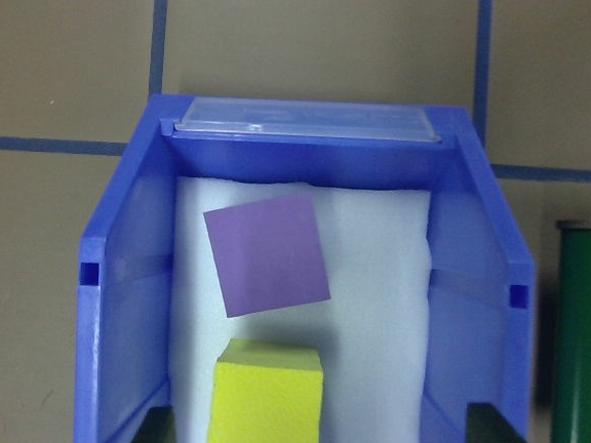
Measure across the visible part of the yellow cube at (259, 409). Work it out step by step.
True size ≈ 5.7 cm
Edges: (211, 405), (319, 416)
Size in the image = √((319 - 211)² + (416 - 405)²) = 109 px
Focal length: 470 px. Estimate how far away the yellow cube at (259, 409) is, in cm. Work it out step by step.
Distance = focal length × true size / size in the image = 470 × 5.7 / 109 = 24.6 cm
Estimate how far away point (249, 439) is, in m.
0.253
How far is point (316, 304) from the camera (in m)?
0.313
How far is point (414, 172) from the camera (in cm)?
29.9
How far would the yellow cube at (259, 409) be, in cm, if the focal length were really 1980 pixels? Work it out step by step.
Distance = focal length × true size / size in the image = 1980 × 5.7 / 109 = 103.5 cm
